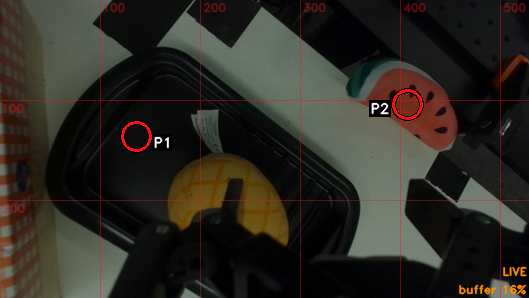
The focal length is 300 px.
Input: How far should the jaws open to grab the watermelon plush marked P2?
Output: 4.9 cm
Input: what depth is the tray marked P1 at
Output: 26.1 cm
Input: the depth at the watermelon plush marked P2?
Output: 26.7 cm
